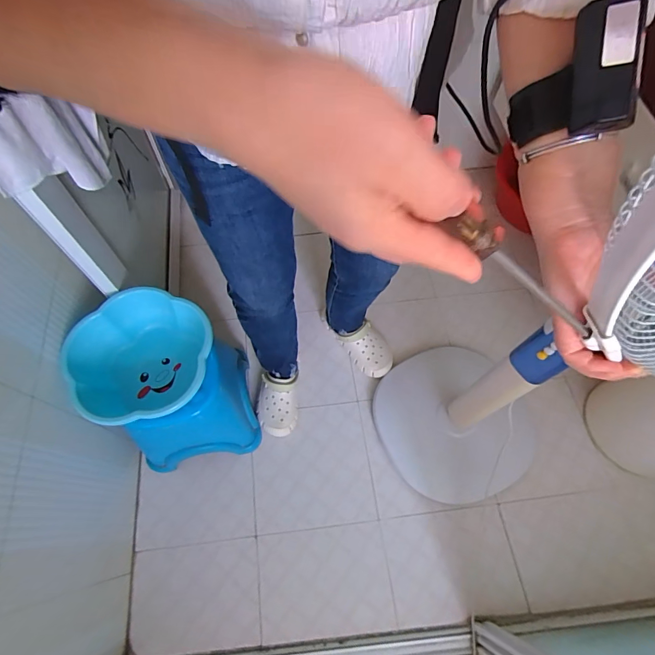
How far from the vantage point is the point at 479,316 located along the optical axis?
1.168 meters

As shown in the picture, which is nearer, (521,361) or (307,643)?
(521,361)

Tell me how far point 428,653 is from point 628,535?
0.553 m

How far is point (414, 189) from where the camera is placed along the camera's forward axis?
14.5cm

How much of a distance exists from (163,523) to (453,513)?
0.701 m

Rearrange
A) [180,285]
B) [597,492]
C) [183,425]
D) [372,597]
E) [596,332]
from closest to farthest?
[596,332]
[183,425]
[372,597]
[597,492]
[180,285]

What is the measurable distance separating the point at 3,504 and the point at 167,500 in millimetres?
430

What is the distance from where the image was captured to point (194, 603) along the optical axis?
2.582 ft

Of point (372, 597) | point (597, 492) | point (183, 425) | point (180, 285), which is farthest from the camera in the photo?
point (180, 285)

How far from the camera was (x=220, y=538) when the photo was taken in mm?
858

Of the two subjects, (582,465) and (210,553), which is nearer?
(210,553)

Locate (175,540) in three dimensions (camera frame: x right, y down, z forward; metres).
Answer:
(-0.357, 0.500, 0.845)

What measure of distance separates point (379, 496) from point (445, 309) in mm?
595

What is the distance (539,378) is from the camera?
24.98 inches

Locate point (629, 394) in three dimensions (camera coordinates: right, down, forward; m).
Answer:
(0.782, 0.178, 1.013)

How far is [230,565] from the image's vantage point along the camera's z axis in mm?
839

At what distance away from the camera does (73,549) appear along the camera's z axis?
0.668 m

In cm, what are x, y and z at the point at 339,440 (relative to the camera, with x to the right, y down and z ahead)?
(3.0, 30.2, 99.5)

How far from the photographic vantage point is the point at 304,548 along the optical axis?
2.872 feet

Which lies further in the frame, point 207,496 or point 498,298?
point 498,298

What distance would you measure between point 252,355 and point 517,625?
876mm

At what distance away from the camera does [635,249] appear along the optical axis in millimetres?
209

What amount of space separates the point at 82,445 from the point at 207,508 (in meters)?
0.321
